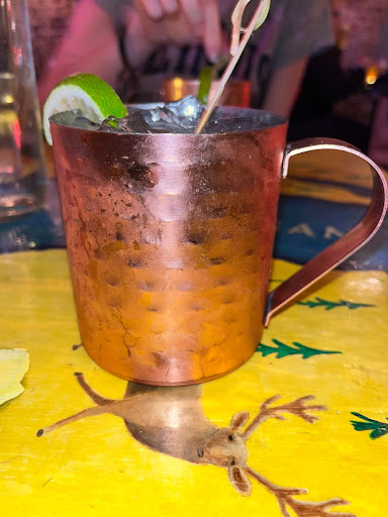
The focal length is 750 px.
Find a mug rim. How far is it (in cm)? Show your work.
Position in the image: (245, 112)
Endpoints: (51, 124), (287, 120)
Span in the image = sqrt((287 - 51)^2 + (124 - 120)^2) = 236 px
True span ≈ 9.1 cm
Depth = focal length * true span / span in the image = 750 * 9.1 / 236 = 28.9 cm
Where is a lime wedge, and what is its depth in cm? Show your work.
Position in the image: (83, 100)
Endpoints: (44, 105), (117, 96)
Span in the image = sqrt((117 - 44)^2 + (105 - 96)^2) = 74 px
True span ≈ 2.7 cm
Depth = focal length * true span / span in the image = 750 * 2.7 / 74 = 27.4 cm
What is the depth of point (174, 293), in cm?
25.3
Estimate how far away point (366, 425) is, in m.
0.248
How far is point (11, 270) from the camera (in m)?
0.362
